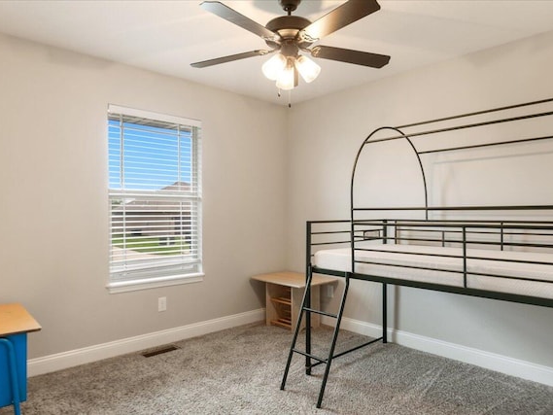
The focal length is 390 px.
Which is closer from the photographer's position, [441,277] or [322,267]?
[441,277]

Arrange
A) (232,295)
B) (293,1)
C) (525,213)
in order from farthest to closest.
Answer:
1. (232,295)
2. (525,213)
3. (293,1)

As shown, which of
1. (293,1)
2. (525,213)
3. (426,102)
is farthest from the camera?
(426,102)

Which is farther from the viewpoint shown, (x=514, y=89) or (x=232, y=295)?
(x=232, y=295)

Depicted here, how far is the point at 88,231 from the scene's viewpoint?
9.58 ft

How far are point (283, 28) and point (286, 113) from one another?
7.86ft

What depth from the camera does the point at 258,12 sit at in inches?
89.7

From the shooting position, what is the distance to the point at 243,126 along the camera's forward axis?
389 cm

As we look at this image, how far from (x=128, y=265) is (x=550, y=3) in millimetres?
3320

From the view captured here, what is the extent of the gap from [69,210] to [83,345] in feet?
3.24

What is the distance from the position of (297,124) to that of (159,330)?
2.42 metres

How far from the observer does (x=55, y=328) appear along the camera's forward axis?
9.05ft

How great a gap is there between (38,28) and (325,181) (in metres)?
2.57

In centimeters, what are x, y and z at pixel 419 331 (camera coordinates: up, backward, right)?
(-100, -315, 115)

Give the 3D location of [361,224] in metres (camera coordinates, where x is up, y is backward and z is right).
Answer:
(-0.11, -2.63, 0.57)

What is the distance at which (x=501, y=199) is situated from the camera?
107 inches

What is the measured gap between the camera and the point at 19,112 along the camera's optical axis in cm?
263

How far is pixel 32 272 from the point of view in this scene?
2.67 m

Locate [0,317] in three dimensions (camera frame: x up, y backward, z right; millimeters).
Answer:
(-597, -2158, -1500)

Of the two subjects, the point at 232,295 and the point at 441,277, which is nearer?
the point at 441,277

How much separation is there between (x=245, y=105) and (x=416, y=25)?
189 cm

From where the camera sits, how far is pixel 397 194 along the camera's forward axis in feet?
10.9

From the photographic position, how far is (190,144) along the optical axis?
3.55 m
